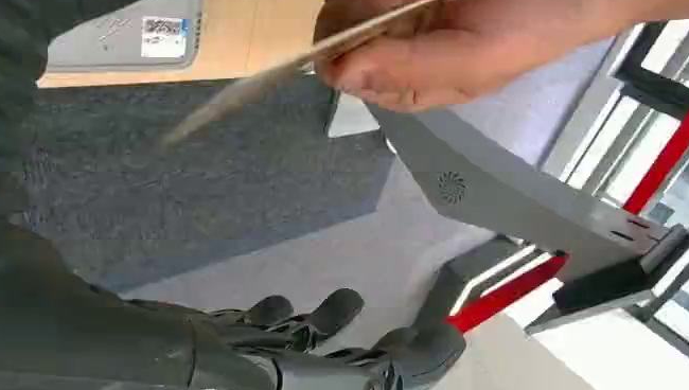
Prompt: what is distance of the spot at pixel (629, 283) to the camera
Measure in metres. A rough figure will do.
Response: ~0.92 metres

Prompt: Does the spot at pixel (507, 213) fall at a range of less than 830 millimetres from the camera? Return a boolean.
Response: false

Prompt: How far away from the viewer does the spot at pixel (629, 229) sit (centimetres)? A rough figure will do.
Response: ~107 centimetres

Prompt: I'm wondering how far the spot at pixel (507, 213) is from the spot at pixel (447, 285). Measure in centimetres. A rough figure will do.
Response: ~226 centimetres

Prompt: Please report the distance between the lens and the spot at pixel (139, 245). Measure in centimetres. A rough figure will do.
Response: ~140 centimetres

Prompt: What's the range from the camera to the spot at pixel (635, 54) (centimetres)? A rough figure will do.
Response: ~297 centimetres

